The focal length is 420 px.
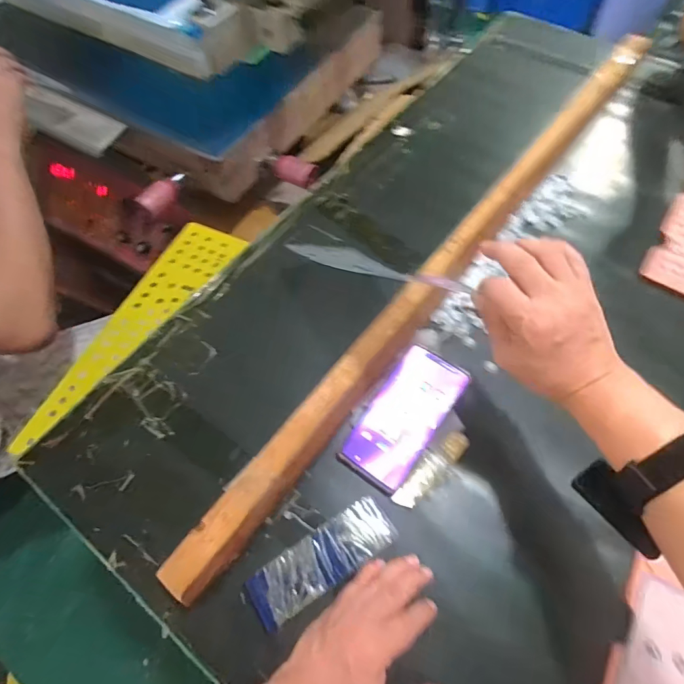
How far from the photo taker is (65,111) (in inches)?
26.35

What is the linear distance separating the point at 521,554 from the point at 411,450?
143 mm

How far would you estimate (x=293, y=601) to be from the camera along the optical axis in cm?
37.7

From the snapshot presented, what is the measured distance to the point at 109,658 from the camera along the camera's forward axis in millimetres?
1223

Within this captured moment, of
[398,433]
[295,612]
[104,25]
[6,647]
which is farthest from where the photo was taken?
[6,647]

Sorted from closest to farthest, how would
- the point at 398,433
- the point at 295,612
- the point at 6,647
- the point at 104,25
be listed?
the point at 295,612 < the point at 398,433 < the point at 104,25 < the point at 6,647

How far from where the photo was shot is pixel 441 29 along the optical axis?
98.4cm

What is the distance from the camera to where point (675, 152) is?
0.642 metres

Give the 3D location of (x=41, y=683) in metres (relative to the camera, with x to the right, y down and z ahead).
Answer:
(-0.807, 0.917, 1.117)

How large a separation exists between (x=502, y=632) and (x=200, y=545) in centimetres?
29.1

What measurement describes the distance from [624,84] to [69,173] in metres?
1.098

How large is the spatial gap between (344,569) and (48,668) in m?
1.289

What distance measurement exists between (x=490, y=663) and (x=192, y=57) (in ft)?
2.489

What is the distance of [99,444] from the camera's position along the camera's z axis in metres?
0.476

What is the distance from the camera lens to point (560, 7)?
6.264 feet

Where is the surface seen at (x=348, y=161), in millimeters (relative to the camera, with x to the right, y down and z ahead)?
(10, -295, 678)

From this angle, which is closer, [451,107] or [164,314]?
[164,314]

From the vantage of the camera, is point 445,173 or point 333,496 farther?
point 445,173

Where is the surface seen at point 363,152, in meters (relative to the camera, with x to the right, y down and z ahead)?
(0.035, -0.313, 0.685)

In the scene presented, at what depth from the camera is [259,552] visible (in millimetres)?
418

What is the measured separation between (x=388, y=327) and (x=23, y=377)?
65.0 centimetres

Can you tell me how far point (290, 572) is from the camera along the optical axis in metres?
0.387

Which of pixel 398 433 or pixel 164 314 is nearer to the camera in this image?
pixel 398 433
